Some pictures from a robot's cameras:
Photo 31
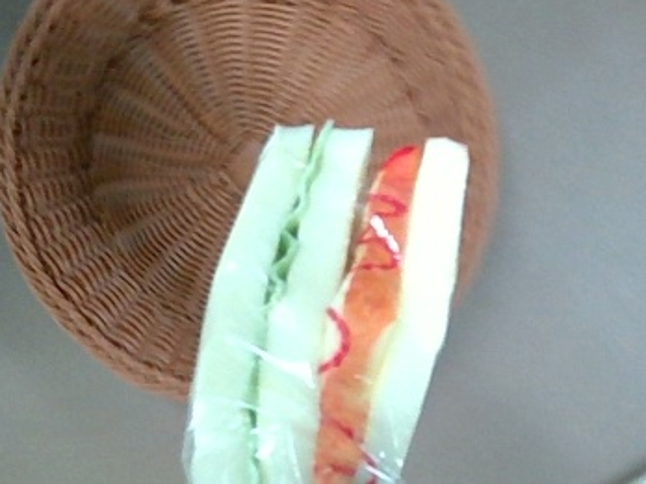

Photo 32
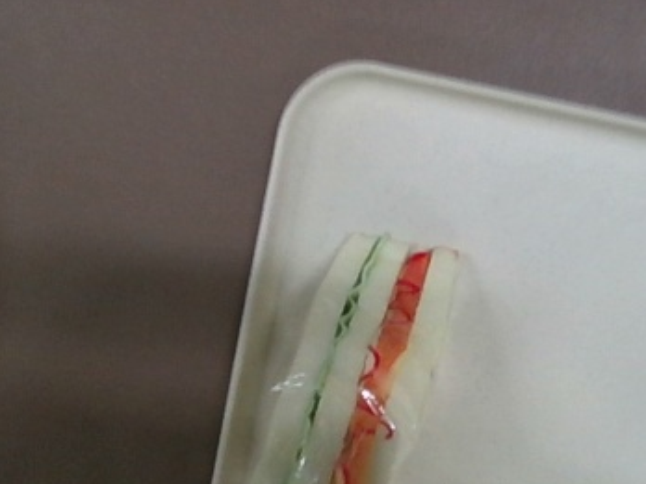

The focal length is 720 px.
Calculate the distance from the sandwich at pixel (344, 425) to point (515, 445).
Just about 0.084 meters.
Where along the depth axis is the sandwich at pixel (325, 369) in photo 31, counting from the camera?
The depth is 0.154 meters.
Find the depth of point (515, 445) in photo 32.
Roughly 0.302 meters.
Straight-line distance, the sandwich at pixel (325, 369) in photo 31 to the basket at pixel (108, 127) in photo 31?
Around 0.358 meters.
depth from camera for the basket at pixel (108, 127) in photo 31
Its depth is about 0.470 meters.
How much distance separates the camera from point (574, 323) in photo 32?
The camera is 0.294 meters from point (574, 323) in photo 32.
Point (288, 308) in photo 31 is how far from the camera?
Close to 0.161 meters.
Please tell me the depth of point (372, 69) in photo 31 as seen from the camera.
I'd say 0.443 meters.
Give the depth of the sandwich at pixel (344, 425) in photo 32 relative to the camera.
The camera is 0.269 meters from the sandwich at pixel (344, 425) in photo 32.
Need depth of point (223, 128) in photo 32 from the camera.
Roughly 0.317 meters from the viewpoint.
